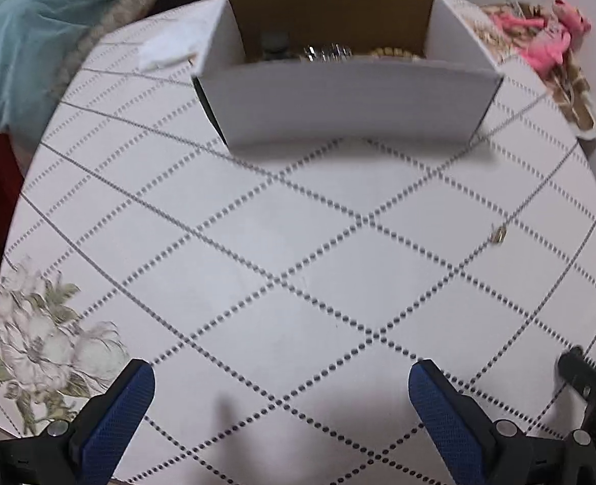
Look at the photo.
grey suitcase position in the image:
No grey suitcase in view.
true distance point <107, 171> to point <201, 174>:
9.2 cm.
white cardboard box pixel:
<349, 103>
